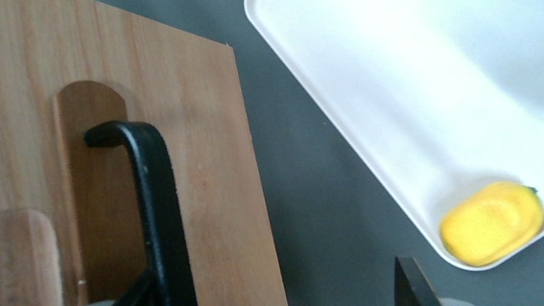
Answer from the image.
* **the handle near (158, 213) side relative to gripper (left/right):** left
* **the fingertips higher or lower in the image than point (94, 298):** higher
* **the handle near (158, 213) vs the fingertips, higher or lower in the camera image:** higher
